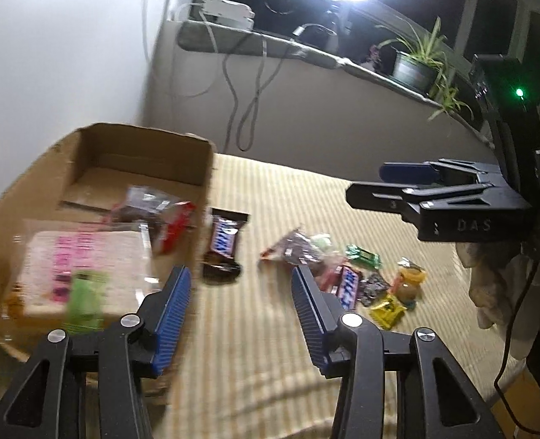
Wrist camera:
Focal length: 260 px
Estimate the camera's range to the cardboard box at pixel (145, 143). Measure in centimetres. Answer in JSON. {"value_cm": 26.7}
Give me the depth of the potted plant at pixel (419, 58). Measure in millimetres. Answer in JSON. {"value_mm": 611}
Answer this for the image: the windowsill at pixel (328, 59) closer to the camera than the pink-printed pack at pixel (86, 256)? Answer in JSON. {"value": false}
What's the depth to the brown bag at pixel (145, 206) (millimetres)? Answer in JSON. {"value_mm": 209}
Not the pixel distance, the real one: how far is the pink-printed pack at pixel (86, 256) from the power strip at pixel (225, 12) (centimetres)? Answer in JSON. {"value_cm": 68.0}
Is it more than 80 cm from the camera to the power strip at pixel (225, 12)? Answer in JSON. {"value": false}
